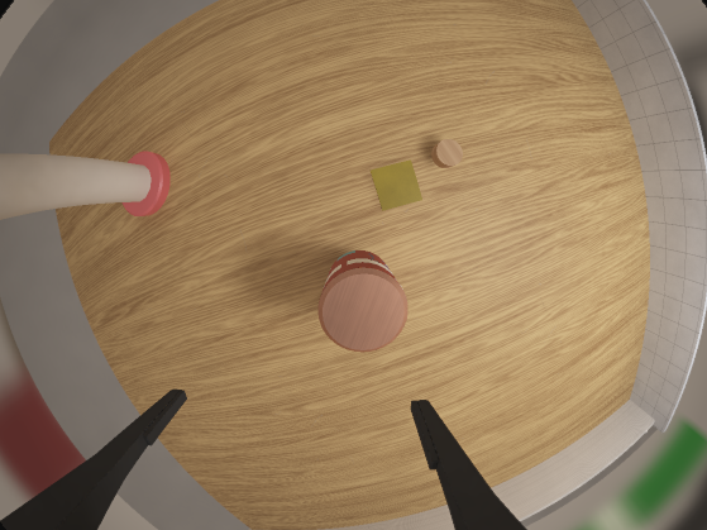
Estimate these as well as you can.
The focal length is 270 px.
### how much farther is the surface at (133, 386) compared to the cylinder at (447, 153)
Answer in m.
0.082 m

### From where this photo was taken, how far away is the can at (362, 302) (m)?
0.213 m

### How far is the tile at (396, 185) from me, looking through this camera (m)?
0.299 m

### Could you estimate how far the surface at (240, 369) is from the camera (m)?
0.346 m

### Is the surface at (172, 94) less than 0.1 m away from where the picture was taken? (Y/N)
N

